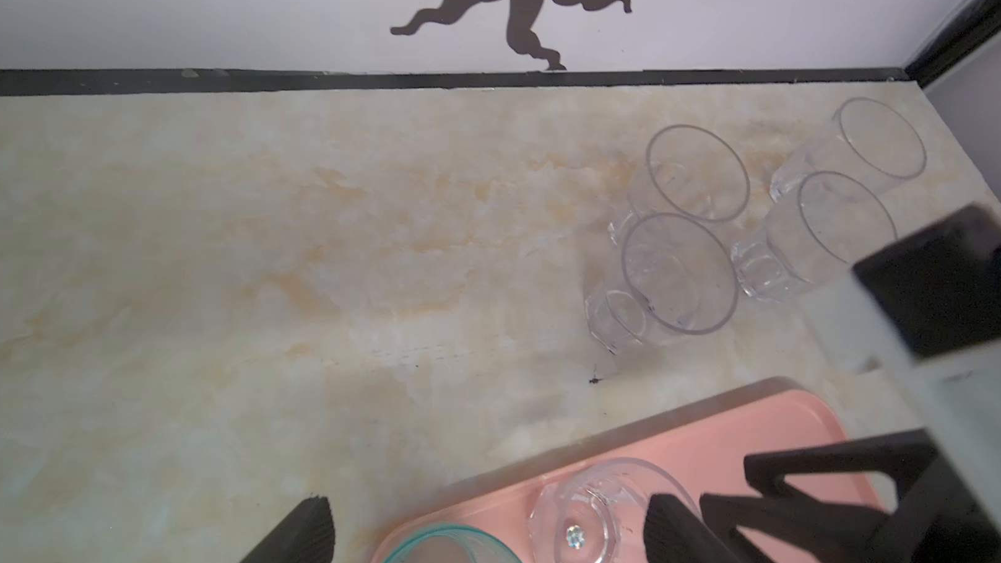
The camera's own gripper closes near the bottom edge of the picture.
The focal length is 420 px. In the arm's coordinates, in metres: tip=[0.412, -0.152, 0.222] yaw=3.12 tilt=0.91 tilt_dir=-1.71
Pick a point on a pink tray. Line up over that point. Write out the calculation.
Pink tray: pixel (703, 449)
Spot straight below the gripper: (437, 507)
Gap right in the picture ≈ 0.206 m
Gap up in the picture ≈ 0.034 m
Picture right, in the arm's axes = (cos(yaw), sin(yaw)) = (cos(3.12), sin(3.12)) = (-1.000, 0.022)
Picture up, in the arm's axes = (-sin(yaw), cos(yaw)) = (-0.022, -1.000)
Move = gap right * picture right + gap up * picture up = 0.206 * (-1.000, 0.022) + 0.034 * (-0.022, -1.000) = (-0.207, -0.029) m
Goal = tip + move = (0.412, -0.152) + (-0.207, -0.029) = (0.205, -0.181) m
Length of the move = sqrt((-0.207)^2 + (-0.029)^2) = 0.209 m
Already lined up (within 0.02 m)? 0.209 >= 0.02, so no
